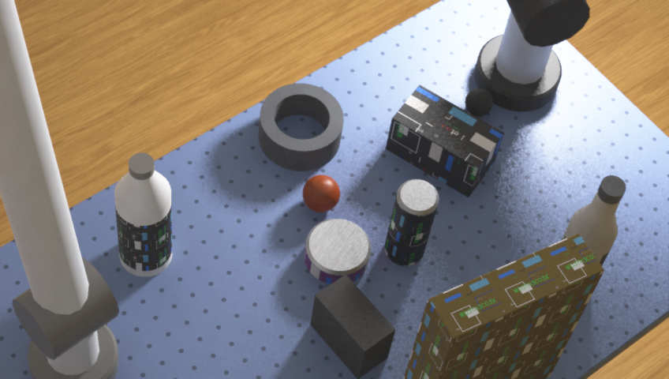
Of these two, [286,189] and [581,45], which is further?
[581,45]

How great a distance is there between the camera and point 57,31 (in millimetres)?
2737

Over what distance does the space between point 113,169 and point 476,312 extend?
1.271m

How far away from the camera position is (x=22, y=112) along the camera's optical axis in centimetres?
126.4

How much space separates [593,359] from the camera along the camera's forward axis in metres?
1.731

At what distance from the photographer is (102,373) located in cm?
162.1

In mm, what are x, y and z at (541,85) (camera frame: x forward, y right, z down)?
(1925, 294, -147)

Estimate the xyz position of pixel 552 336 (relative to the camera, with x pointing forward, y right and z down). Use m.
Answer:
(1.586, 0.255, 0.172)

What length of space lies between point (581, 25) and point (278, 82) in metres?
1.005

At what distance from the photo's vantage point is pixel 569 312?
5.070 feet

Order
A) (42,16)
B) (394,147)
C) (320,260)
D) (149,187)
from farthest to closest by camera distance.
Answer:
(42,16)
(394,147)
(320,260)
(149,187)

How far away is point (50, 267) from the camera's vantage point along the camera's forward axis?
4.702 feet

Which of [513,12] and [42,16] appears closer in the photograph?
[513,12]

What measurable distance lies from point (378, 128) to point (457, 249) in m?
0.218

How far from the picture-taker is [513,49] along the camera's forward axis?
6.150 feet

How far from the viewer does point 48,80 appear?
2668 mm

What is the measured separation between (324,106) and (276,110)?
0.217ft
